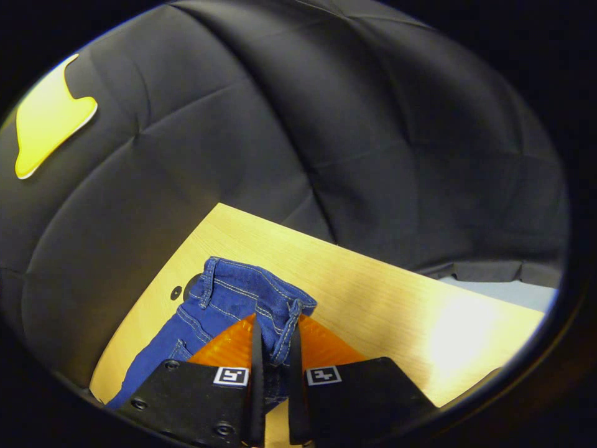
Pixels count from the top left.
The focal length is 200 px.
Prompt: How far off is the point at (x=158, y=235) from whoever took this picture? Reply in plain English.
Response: Somewhere near 11.4 in.

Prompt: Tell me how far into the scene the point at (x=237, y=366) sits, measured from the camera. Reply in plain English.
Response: 2.6 in.

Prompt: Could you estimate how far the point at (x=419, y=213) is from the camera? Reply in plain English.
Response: Roughly 20.0 in.

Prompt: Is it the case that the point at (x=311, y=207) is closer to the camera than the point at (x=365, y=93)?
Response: Nope

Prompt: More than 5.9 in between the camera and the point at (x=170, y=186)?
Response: Yep

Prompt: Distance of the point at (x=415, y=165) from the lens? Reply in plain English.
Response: The depth is 16.2 in.

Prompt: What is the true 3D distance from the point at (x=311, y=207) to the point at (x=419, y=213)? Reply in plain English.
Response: It's about 13.7 in.

